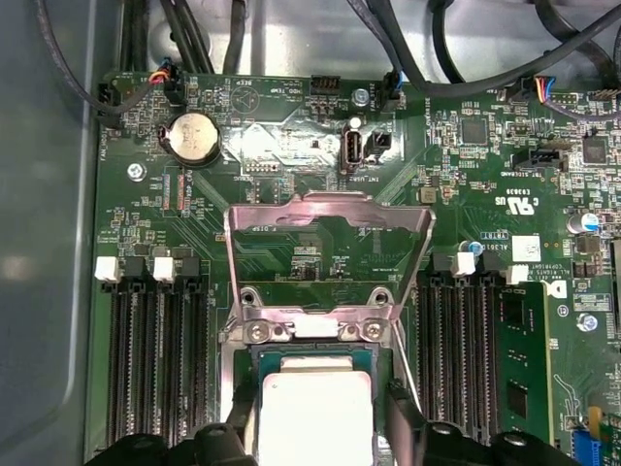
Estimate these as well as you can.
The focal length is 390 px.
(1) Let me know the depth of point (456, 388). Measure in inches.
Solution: 6.2 in or so.
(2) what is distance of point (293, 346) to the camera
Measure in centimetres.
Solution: 15.3 cm, roughly.
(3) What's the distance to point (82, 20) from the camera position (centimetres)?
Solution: Its depth is about 15.0 cm.
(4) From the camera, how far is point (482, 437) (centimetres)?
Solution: It's about 15.6 cm away.
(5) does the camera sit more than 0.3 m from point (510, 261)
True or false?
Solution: false
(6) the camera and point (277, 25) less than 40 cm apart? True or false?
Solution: true
